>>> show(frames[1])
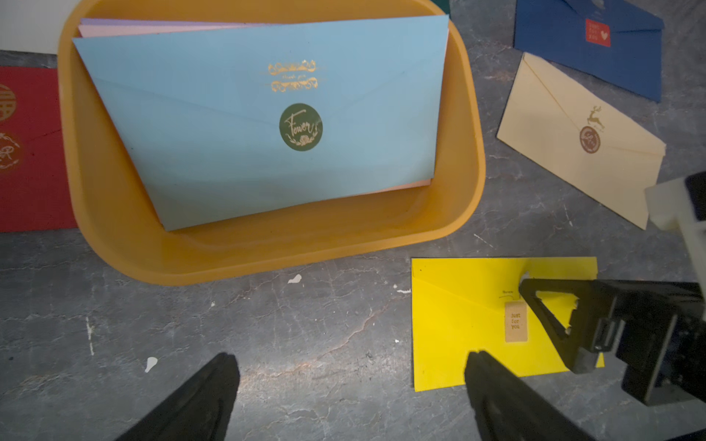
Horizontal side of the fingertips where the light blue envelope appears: left
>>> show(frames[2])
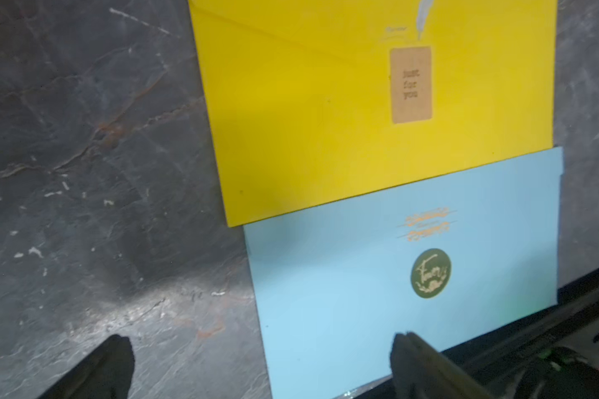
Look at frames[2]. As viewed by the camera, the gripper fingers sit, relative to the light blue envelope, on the left.
